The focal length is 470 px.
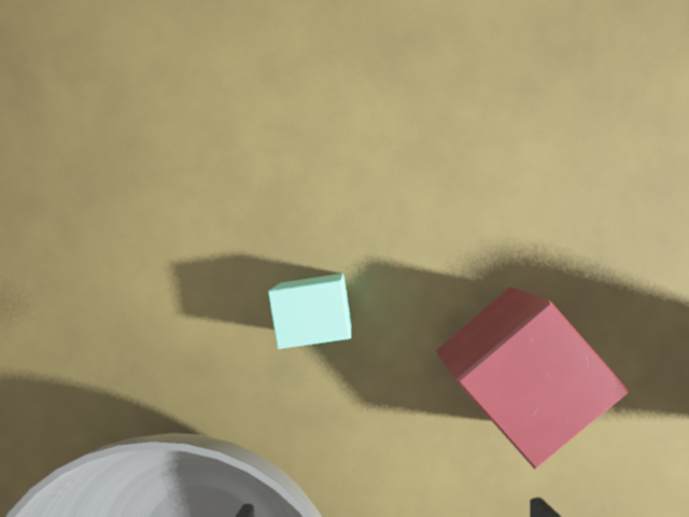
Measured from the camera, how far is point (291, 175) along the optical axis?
0.240 m

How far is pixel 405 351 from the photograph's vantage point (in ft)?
0.799

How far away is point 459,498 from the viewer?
0.247m

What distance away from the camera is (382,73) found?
0.774ft

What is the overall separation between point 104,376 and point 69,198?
0.095 meters

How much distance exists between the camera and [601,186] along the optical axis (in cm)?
23.7

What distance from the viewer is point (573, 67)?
23.4 cm

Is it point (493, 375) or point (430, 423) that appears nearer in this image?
point (493, 375)

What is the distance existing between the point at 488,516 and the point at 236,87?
10.23 inches

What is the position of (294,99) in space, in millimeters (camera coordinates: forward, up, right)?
(238, 81, -26)

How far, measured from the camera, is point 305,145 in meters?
0.239

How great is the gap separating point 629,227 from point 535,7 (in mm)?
121

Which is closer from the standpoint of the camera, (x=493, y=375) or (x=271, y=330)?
(x=493, y=375)

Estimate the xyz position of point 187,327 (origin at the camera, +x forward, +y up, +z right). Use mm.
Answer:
(245, -37, -82)

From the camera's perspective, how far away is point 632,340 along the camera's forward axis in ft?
0.790

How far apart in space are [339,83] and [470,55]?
67mm

